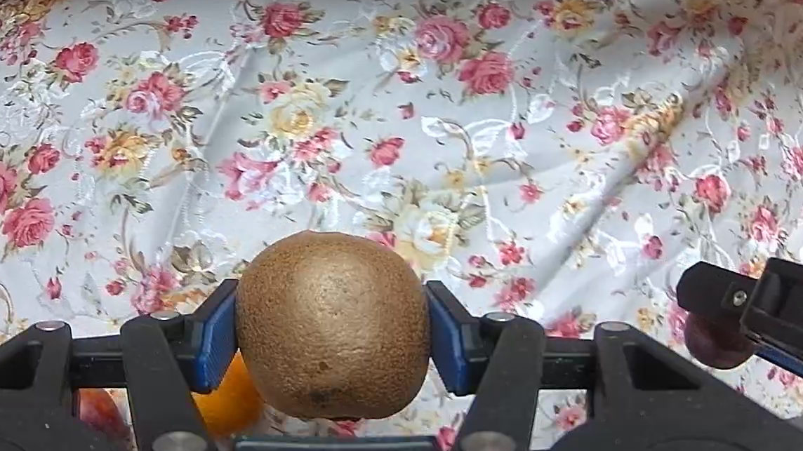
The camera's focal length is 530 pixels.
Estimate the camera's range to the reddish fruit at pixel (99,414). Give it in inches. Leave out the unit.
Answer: 7.0
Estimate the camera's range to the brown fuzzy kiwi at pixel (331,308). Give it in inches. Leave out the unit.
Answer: 4.7
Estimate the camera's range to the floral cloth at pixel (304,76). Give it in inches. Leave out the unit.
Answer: 9.9
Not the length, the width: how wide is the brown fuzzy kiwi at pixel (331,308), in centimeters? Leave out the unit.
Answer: 4.8
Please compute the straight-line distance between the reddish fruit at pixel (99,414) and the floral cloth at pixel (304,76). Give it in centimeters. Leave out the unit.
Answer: 18.0
